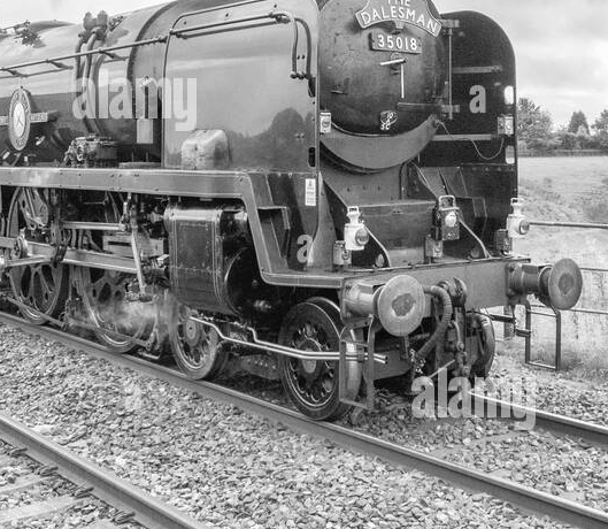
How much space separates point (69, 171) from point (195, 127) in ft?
5.68

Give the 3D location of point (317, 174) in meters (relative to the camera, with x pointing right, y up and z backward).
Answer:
(0.10, 0.69, -6.97)

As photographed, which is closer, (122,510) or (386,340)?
(122,510)

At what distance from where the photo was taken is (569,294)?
825 cm

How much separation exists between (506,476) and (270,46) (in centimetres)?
357

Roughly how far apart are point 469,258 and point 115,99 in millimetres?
3714

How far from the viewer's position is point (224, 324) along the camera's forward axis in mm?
8043

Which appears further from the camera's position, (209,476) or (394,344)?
(394,344)

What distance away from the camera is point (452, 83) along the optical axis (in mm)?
9179

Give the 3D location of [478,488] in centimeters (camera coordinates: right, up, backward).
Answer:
(106, -139, -627)

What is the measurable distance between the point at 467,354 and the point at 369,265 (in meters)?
1.23

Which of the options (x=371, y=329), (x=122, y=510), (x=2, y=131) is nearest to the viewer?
(x=122, y=510)

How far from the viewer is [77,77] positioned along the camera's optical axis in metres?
9.57

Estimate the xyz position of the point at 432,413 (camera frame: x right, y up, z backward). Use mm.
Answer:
(978, -1153, -7728)

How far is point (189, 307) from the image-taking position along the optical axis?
8189mm

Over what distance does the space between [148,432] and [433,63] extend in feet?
13.0

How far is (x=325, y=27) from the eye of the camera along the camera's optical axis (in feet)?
23.2

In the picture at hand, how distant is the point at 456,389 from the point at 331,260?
1669 mm

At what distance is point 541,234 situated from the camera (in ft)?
87.7

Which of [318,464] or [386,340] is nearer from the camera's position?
[318,464]

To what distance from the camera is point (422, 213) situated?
27.0 ft

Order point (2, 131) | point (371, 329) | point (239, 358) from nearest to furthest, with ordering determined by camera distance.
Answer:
1. point (371, 329)
2. point (239, 358)
3. point (2, 131)

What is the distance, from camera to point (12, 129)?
10.6 m
